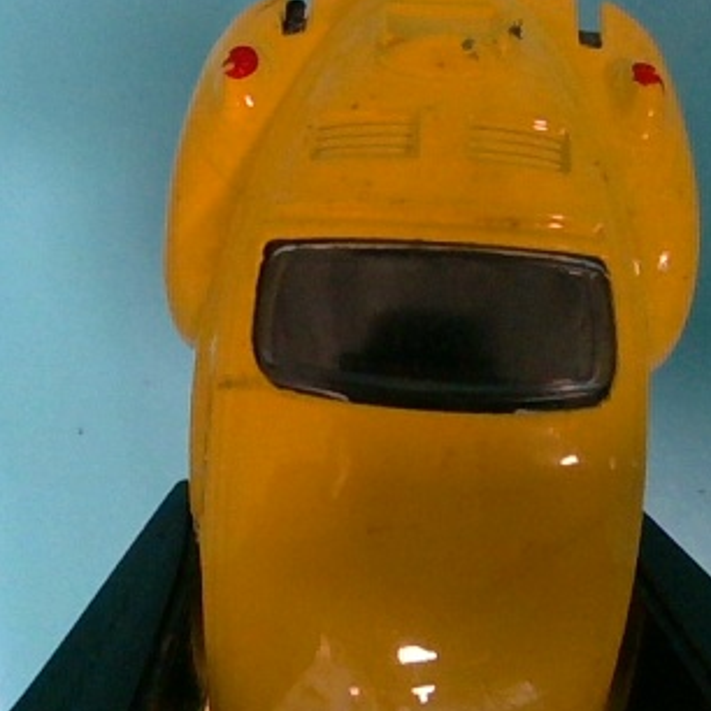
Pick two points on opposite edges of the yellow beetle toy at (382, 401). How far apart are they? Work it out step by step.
Physical span ≈ 3.5 cm
Edge pixels: (191, 401), (649, 401)
Span in pixels = 649 − 191 = 458 px
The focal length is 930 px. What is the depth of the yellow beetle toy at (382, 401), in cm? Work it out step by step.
Depth = focal length × physical span ÷ span in pixels = 930 × 3.5 ÷ 458 = 7.1 cm
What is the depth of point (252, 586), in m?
0.07
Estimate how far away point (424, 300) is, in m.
0.07
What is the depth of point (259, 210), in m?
0.07
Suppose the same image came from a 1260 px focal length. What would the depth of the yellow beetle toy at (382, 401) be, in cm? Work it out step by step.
Depth = focal length × physical span ÷ span in pixels = 1260 × 3.5 ÷ 458 = 9.6 cm
